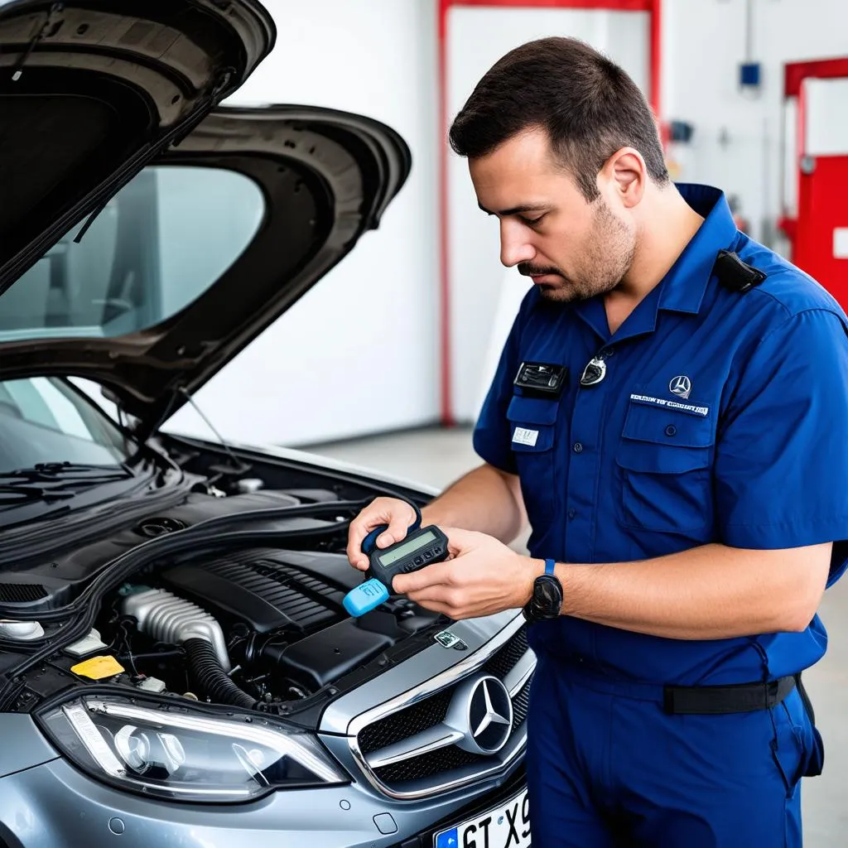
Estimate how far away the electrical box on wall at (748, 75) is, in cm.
751.2
